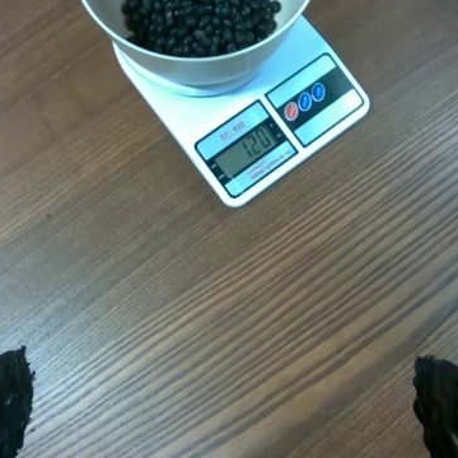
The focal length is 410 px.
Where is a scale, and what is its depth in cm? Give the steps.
Location: (249, 127)
Edge pixels: (172, 133), (312, 28)
Span in the image = √((312 - 172)² + (133 - 28)²) = 175 px
True span ≈ 15.0 cm
Depth = focal length · true span / span in the image = 410 · 15.0 / 175 = 35.1 cm
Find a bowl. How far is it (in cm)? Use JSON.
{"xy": [196, 71], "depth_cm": 27.3}
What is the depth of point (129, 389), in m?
0.321
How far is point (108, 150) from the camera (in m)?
0.353
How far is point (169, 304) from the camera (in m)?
0.332
